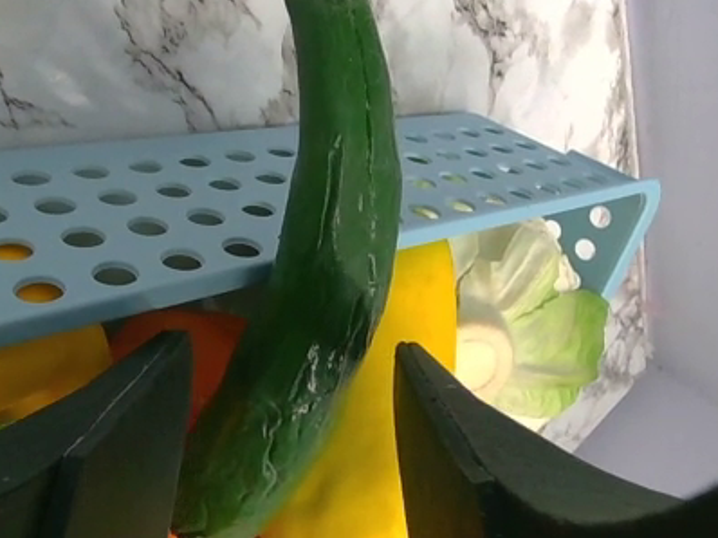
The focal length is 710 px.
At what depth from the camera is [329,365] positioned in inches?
5.23

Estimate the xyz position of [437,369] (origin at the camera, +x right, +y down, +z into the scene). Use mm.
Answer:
(13, 17, 123)

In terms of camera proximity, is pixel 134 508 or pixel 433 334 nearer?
pixel 134 508

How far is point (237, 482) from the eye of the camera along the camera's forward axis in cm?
13.9

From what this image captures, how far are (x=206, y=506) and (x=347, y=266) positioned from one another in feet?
0.19

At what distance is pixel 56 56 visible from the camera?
17.6 centimetres

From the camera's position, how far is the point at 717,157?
404 mm

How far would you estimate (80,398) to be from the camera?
0.10 meters

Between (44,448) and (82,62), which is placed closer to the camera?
(44,448)

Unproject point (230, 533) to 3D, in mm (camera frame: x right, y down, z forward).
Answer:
(-28, 56, 149)

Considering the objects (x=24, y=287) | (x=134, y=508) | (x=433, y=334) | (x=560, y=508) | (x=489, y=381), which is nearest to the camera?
(x=560, y=508)

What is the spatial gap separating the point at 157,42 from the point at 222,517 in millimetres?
127

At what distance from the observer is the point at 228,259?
14.5cm

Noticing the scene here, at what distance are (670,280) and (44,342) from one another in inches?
21.15

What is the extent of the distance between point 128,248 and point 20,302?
0.03 m

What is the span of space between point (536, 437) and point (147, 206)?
0.350 feet

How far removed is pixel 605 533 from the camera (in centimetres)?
4.4

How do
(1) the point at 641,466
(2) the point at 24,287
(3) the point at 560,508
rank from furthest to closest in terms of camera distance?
(1) the point at 641,466
(2) the point at 24,287
(3) the point at 560,508

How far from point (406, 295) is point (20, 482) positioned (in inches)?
4.90

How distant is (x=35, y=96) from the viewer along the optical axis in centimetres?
17.7

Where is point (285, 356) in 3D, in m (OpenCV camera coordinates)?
(-0.014, 0.016, 0.130)

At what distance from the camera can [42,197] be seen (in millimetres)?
156

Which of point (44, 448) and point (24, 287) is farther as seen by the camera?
point (24, 287)
